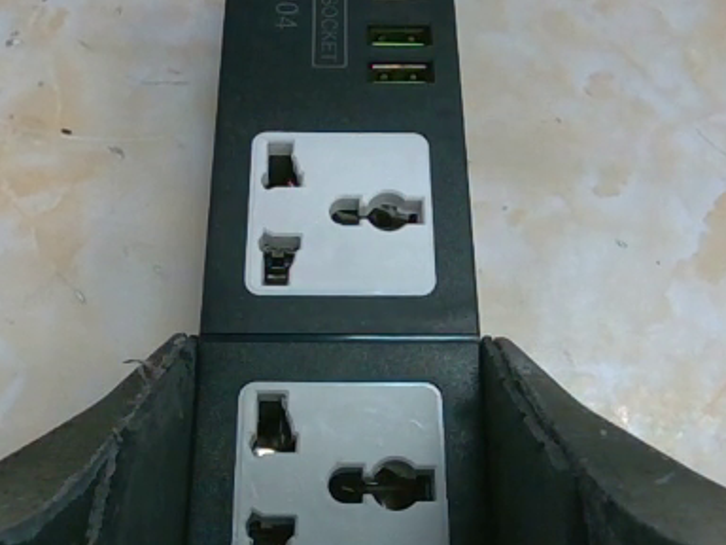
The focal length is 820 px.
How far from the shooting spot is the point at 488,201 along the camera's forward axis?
0.622ft

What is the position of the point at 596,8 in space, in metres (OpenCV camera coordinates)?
(0.062, -0.070, 0.216)

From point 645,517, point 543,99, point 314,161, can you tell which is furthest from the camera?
point 543,99

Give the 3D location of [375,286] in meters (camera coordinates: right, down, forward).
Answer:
(0.002, 0.002, 0.144)

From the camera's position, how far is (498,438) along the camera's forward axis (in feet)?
0.44

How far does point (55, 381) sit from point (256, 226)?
55 mm

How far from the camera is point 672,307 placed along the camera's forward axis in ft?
0.60

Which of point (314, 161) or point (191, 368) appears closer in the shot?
point (191, 368)

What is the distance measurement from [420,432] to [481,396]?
12mm

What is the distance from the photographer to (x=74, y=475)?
85mm

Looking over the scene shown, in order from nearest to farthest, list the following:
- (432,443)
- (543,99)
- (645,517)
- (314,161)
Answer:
1. (645,517)
2. (432,443)
3. (314,161)
4. (543,99)

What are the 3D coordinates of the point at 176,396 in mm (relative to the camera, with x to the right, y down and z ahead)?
(-28, 19, 122)

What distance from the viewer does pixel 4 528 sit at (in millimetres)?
66

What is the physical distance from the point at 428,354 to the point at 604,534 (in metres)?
0.06

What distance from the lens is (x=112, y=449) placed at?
0.09 m

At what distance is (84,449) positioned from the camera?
0.305ft

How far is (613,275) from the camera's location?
18.4 cm

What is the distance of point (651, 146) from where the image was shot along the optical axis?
0.20m

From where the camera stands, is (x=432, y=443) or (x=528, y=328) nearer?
(x=432, y=443)

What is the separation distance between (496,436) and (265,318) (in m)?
0.04

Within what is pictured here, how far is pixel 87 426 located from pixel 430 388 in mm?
58

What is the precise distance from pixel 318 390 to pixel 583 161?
0.317 ft

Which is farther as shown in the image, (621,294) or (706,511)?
(621,294)
